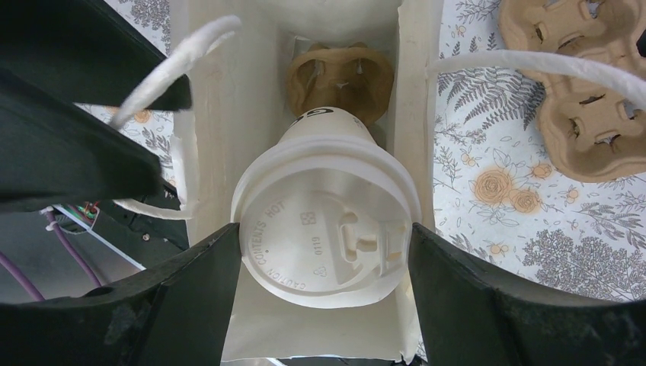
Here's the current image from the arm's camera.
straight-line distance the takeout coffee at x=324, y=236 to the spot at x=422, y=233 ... 0.041 metres.
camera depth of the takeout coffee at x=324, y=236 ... 0.141 metres.
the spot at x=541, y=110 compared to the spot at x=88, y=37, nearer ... The spot at x=88, y=37.
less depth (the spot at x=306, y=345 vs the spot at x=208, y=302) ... The spot at x=208, y=302.
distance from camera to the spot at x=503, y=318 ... 0.065 metres.
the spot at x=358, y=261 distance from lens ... 0.145 metres.
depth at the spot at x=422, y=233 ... 0.125 metres.
